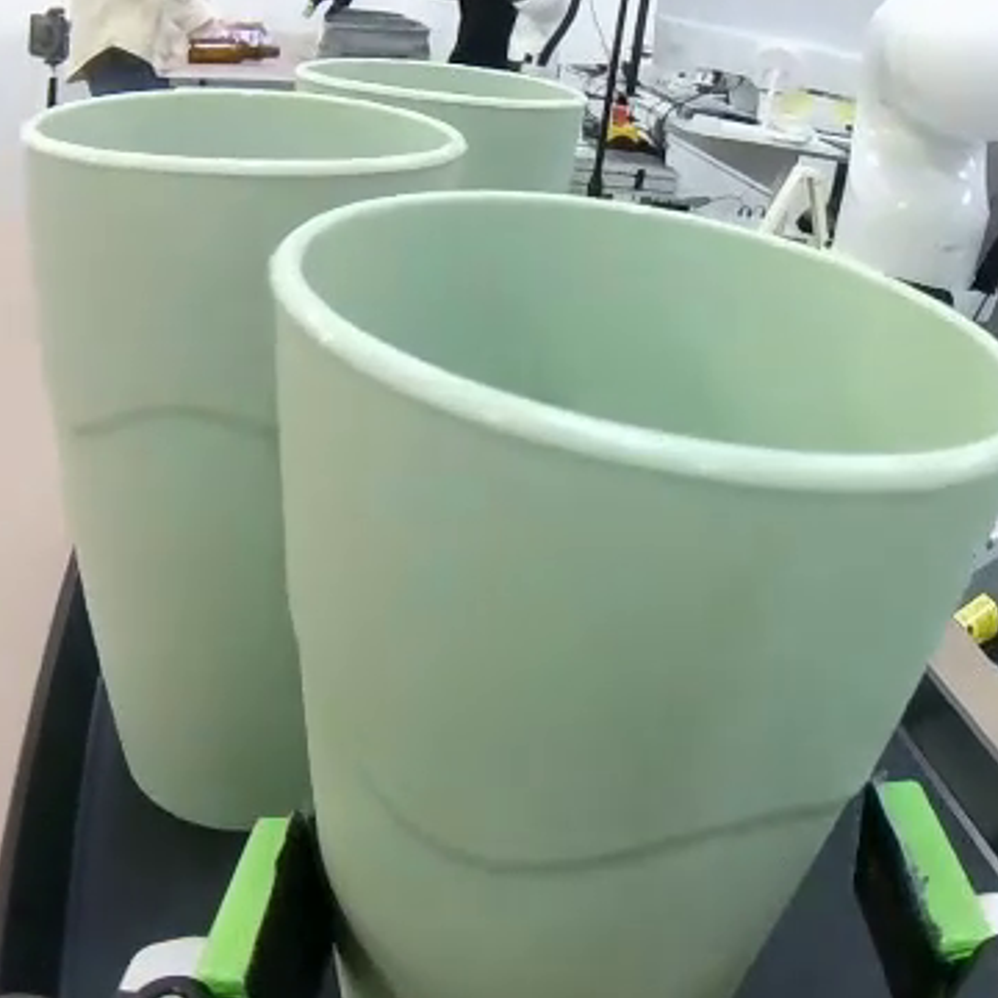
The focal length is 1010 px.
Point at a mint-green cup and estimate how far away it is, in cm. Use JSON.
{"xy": [647, 483], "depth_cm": 7.2}
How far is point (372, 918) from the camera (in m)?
0.115
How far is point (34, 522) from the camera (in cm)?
32.2
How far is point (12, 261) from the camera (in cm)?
55.5
